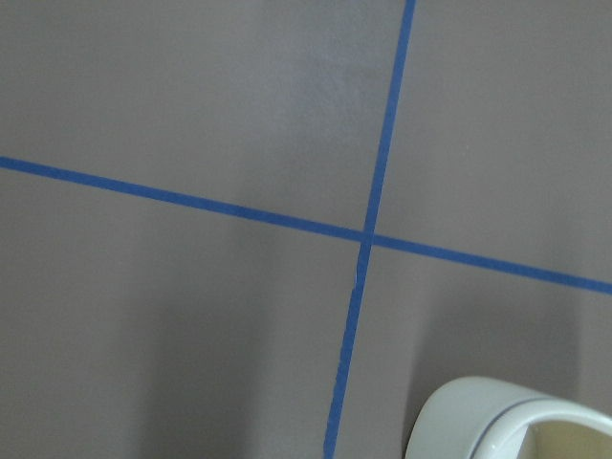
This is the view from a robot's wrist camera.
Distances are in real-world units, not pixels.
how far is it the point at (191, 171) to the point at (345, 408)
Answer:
roughly 248mm
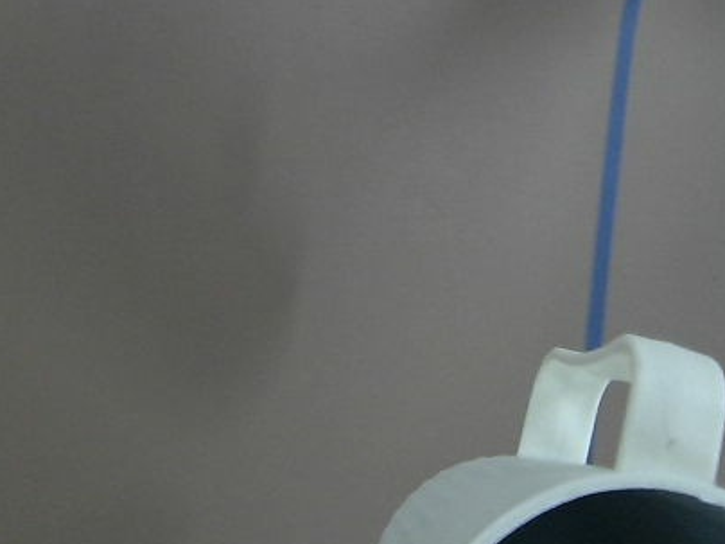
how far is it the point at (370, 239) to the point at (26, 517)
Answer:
roughly 176mm
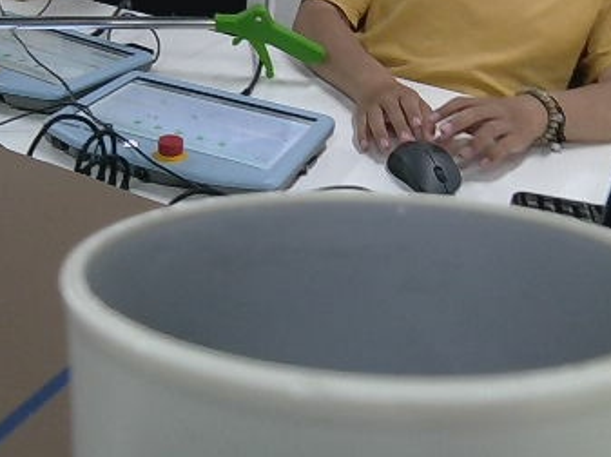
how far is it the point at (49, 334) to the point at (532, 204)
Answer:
roughly 585mm
